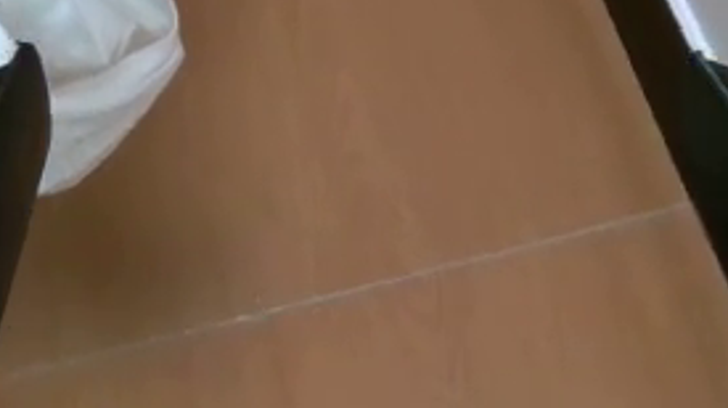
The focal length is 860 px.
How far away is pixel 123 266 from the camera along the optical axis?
70.7 centimetres

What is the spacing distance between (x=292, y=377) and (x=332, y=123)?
224mm

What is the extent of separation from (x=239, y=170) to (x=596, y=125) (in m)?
0.331

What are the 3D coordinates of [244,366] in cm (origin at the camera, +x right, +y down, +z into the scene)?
(-9.6, 12.8, 69.6)

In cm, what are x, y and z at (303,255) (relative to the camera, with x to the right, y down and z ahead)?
(-5.3, 4.2, 73.3)

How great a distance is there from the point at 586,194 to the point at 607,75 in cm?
12.5

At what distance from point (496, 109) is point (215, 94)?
10.09 inches

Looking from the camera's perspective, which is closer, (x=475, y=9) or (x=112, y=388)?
(x=112, y=388)

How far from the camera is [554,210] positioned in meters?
0.780

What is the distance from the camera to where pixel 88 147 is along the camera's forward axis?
0.483 metres

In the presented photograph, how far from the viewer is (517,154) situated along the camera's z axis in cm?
79.0

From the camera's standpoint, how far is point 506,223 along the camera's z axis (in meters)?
0.768

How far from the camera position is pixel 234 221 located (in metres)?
0.732

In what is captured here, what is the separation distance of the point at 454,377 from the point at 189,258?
235mm

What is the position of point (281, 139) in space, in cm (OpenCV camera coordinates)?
(-7.4, -5.8, 76.1)

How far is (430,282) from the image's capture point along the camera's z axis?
2.436 ft

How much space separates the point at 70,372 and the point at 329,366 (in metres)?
0.204

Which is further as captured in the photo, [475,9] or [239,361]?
[475,9]

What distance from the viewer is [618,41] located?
0.845 metres

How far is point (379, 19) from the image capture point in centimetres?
81.3
